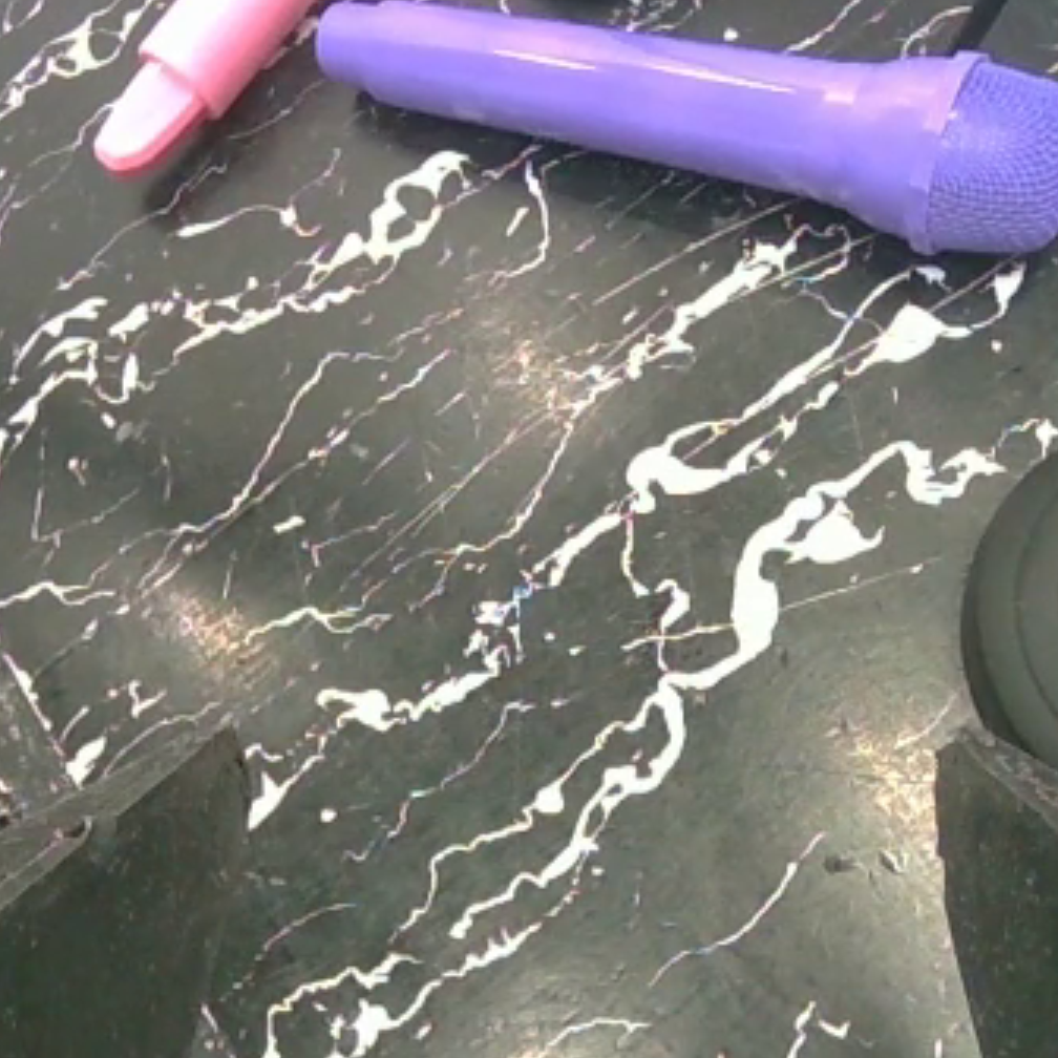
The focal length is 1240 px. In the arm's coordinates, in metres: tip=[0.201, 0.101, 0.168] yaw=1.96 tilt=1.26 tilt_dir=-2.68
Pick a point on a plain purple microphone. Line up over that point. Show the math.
Plain purple microphone: at (955, 152)
Spot straight below the gripper: (731, 927)
Error right in the image ≈ 0.068 m
Error up in the image ≈ 0.179 m
Image right, in the arm's axes = (cos(yaw), sin(yaw)) = (cos(1.96), sin(1.96)) = (-0.379, 0.925)
Image up, in the arm's axes = (-sin(yaw), cos(yaw)) = (-0.925, -0.379)
Move = error right × image right + error up × image up = 0.068 × (-0.379, 0.925) + 0.179 × (-0.925, -0.379) = (-0.191, -0.005) m
New position = tip + move = (0.201, 0.101) + (-0.191, -0.005) = (0.010, 0.096) m
Distance to move = √((-0.191)² + (-0.005)²) = 0.191 m
Lined up already (within 0.02 m)? 0.191 ≥ 0.02, so no
